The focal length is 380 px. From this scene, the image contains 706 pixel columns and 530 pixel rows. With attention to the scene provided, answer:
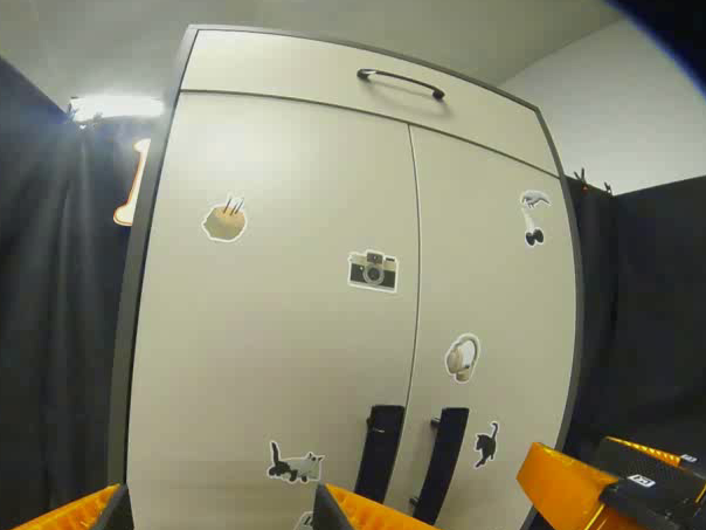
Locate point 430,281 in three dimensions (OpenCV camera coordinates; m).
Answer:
(0.077, 0.016, 0.364)

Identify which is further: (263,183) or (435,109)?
(435,109)

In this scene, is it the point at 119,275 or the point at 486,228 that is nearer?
the point at 486,228

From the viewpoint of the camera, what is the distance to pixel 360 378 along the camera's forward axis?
0.317 metres

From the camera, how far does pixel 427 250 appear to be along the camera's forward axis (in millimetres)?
371

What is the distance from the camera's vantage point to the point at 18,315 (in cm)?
58.2

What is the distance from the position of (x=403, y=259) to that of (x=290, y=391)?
6.81 inches

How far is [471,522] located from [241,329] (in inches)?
14.79

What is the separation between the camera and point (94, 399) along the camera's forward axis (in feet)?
2.338

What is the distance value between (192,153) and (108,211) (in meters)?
0.733

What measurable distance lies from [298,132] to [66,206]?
830 mm

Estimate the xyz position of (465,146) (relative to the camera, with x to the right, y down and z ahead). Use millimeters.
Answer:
(149, -165, 432)

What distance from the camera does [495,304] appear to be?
389 millimetres

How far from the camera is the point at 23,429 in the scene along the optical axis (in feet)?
1.728

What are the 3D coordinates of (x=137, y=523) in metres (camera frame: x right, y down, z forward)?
(-0.174, 0.262, 0.215)

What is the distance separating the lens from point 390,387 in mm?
325

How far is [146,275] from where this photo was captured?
0.896 ft

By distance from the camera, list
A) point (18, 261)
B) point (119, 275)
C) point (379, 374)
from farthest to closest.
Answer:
point (119, 275) > point (18, 261) > point (379, 374)

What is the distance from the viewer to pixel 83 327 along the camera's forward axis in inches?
29.50

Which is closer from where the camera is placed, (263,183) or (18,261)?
(263,183)

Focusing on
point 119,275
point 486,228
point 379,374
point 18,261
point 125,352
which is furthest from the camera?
point 119,275

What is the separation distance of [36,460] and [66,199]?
2.690 ft

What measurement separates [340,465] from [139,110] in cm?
117.9
